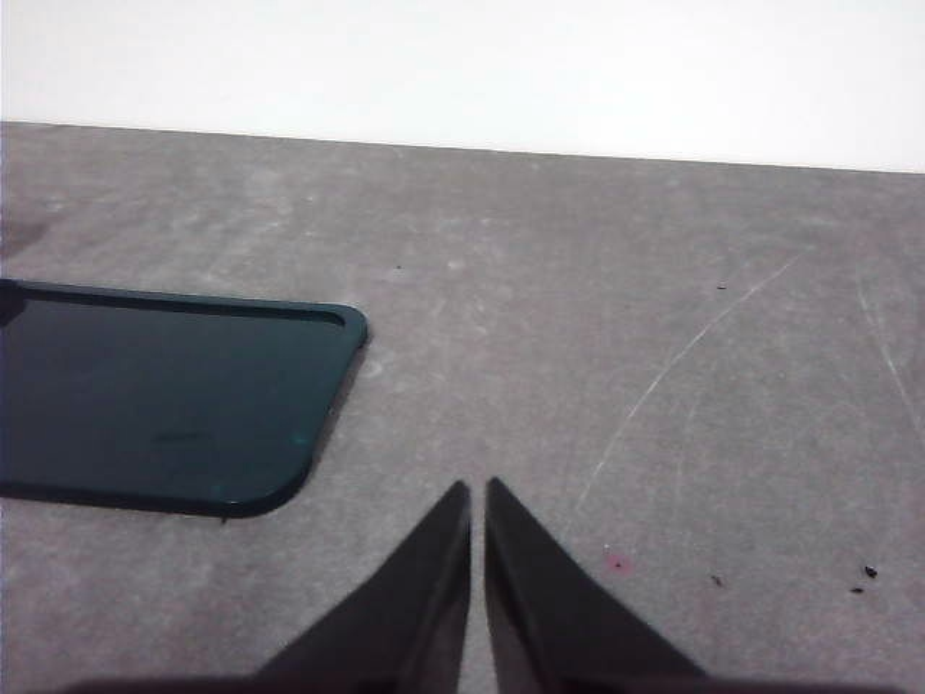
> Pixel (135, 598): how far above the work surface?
0 cm
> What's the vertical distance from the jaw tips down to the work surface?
12 cm
